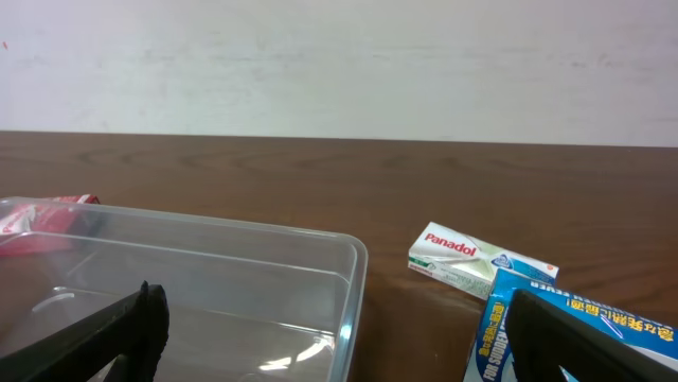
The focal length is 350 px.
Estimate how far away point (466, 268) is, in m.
0.304
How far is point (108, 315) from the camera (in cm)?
7.4
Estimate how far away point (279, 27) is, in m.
0.524
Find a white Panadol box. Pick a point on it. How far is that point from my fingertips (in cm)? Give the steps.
Where the fingertips would meet: pixel (335, 316), depth ≈ 9.5 cm
White Panadol box: pixel (456, 258), depth ≈ 31.5 cm
Forward = object depth - fingertip depth = 31.5 - 9.5 = 22.0 cm
Right of the fingertips ≈ 11.0 cm
Down from the fingertips ≈ 2.8 cm
Distance = sqrt(forward^2 + right^2 + down^2) = sqrt(22.0^2 + 11.0^2 + 2.8^2) = 24.8 cm
